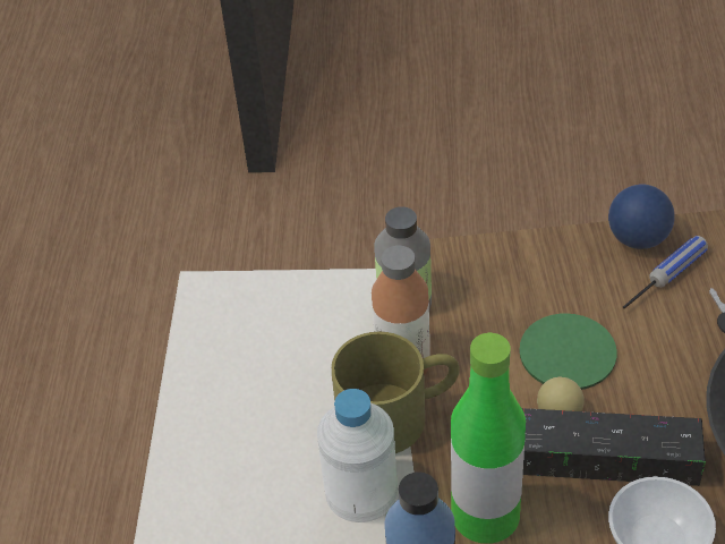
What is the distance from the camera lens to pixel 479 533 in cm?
111.5

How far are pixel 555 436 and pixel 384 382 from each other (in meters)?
0.180

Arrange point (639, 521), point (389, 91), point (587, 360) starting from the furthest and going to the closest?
1. point (389, 91)
2. point (587, 360)
3. point (639, 521)

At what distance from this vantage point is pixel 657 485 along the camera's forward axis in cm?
112.8

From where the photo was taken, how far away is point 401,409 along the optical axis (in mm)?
1150

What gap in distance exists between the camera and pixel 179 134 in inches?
104.60

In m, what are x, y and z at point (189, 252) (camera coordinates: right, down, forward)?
(-0.324, -0.037, 2.428)

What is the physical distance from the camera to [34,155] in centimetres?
263.7

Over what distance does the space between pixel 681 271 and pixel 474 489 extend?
0.381 meters

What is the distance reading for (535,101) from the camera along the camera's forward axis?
104.89 inches

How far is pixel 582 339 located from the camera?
1268 millimetres

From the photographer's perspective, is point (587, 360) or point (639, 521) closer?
point (639, 521)

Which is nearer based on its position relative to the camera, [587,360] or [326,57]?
[587,360]

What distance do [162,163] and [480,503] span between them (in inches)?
64.97

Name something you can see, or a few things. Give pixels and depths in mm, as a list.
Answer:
- box (613,445): 1141 mm
- ball (561,396): 1178 mm
- bottle (357,458): 1080 mm

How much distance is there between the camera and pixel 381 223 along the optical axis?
2.450 meters

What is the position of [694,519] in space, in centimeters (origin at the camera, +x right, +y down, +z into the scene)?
(28.5, 21.2, 111.5)

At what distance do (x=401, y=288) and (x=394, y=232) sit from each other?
0.268ft
